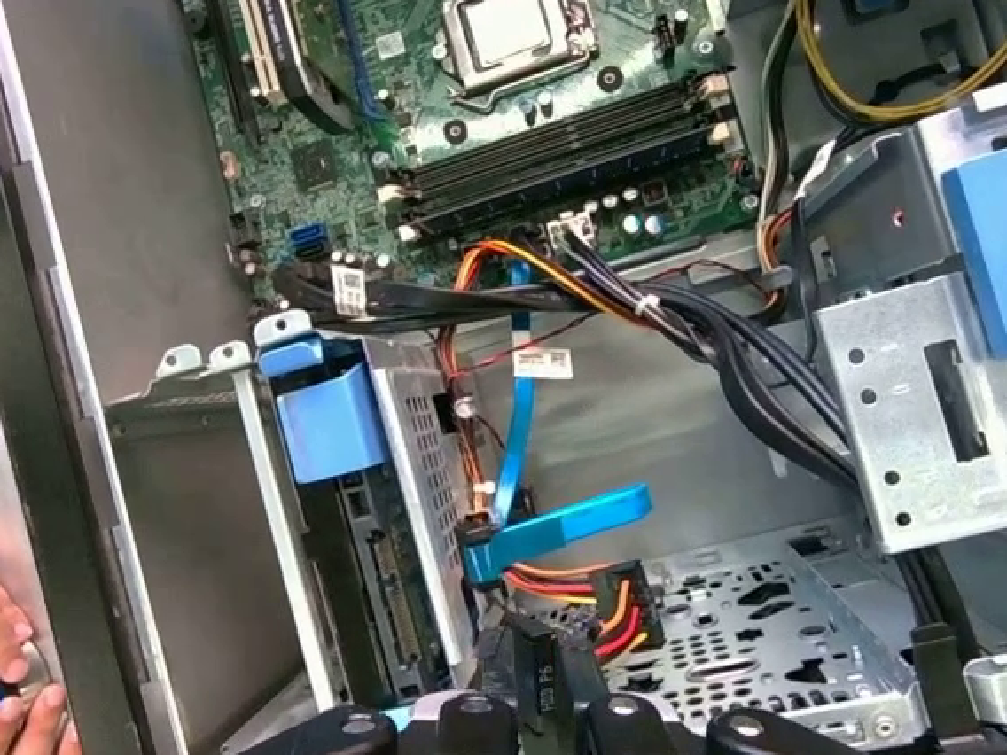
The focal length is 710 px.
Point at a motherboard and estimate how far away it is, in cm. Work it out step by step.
Location: (412, 105)
Edge pixels: (212, 128), (722, 72)
Size in pixels = √((722 - 212)² + (128 - 72)²) = 513 px
Actual size ≈ 24.7 cm
Depth = focal length × actual size / size in pixels = 710 × 24.7 / 513 = 34.2 cm
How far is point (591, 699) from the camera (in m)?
0.12
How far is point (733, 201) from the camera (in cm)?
31.2
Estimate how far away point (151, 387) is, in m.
0.21
